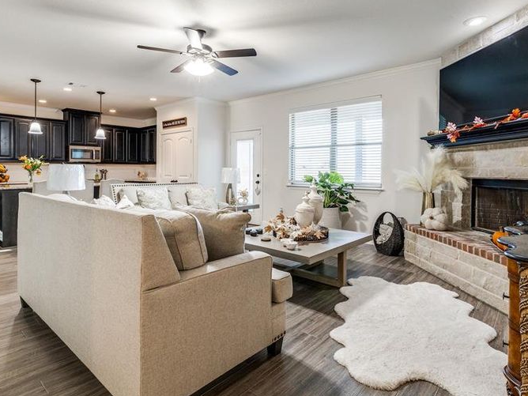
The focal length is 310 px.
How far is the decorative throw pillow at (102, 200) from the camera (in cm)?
320.9
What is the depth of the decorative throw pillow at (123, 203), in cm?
343.4
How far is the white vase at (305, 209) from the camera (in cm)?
344.7
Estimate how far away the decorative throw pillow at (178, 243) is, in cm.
166.0
